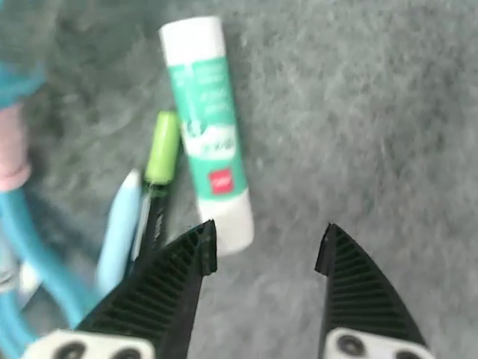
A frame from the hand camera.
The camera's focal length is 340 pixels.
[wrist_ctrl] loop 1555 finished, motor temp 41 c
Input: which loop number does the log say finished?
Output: loop 1555
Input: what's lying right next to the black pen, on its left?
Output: a light blue pen-like thing is lying next to it.
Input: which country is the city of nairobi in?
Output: kenya
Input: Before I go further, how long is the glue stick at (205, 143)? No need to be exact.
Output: about 84 mm
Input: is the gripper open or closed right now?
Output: it's open
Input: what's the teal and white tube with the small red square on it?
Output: it looks like a glue stick.
